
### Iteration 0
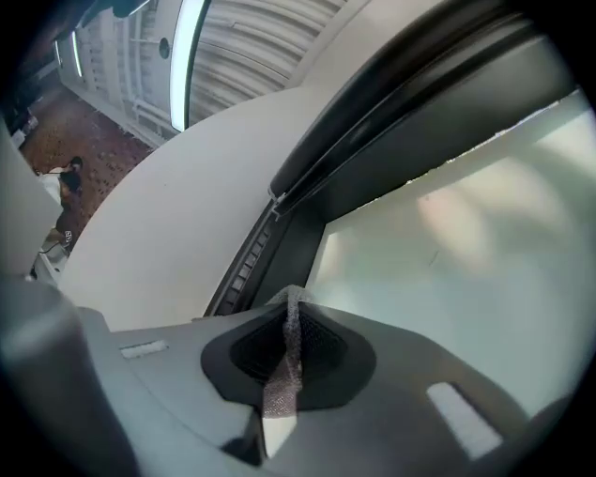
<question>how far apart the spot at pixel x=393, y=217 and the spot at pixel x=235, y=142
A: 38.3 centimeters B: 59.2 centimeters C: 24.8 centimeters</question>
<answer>A</answer>
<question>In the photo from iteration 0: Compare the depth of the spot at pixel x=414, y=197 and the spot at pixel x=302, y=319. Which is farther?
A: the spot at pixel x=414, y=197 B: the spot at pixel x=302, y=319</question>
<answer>A</answer>
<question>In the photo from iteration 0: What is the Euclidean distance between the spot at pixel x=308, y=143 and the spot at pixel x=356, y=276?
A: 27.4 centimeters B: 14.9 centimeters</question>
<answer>B</answer>

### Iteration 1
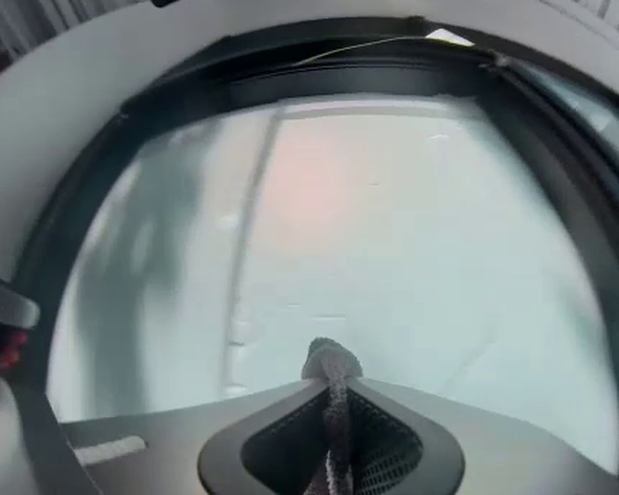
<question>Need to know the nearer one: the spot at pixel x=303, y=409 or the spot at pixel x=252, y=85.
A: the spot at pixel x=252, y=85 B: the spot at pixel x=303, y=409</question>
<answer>B</answer>
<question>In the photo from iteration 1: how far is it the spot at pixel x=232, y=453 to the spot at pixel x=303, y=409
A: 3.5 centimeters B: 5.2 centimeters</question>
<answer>A</answer>
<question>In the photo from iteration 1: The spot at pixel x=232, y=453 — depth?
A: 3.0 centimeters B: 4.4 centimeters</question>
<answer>B</answer>

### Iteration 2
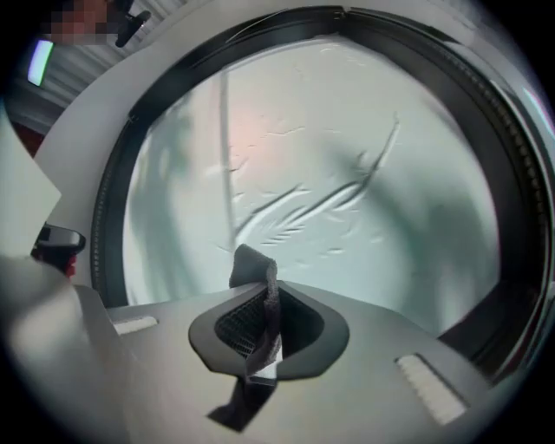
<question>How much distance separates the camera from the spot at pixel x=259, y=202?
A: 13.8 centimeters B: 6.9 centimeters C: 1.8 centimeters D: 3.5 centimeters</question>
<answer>A</answer>
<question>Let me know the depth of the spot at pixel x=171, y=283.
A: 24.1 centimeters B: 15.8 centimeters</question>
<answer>B</answer>
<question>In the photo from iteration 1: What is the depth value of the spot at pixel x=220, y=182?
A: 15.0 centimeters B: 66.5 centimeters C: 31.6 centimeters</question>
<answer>C</answer>
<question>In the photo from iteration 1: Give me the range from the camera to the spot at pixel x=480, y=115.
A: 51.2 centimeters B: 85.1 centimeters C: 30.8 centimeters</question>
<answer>C</answer>
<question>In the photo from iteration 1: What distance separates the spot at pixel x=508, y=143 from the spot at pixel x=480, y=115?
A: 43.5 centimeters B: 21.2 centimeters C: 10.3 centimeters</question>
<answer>C</answer>
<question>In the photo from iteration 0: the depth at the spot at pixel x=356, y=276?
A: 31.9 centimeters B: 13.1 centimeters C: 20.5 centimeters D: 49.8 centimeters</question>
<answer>B</answer>
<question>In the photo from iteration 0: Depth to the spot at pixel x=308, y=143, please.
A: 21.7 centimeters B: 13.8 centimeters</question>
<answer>B</answer>
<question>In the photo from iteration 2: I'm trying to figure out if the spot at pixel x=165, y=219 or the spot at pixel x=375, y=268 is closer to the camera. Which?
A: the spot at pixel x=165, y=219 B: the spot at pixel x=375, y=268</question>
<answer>B</answer>
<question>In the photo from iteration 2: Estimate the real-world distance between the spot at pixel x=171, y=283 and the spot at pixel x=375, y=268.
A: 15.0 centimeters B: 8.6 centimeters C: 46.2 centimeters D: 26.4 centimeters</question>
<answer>D</answer>
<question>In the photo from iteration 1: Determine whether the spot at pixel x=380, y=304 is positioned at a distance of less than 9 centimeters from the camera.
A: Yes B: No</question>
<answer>B</answer>
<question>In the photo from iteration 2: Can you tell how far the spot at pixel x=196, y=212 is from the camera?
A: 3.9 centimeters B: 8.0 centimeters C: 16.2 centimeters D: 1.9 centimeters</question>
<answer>C</answer>
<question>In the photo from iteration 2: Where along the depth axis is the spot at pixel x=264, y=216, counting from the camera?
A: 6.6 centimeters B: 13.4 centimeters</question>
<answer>B</answer>
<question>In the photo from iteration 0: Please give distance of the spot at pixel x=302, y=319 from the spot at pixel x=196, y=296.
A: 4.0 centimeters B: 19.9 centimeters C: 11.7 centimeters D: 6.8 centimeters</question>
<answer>B</answer>
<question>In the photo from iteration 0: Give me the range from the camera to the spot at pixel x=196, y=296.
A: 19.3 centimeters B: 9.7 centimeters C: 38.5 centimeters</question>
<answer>A</answer>
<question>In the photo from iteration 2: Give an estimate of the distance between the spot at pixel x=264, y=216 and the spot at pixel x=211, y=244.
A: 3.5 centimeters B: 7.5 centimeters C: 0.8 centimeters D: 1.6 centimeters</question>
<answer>B</answer>
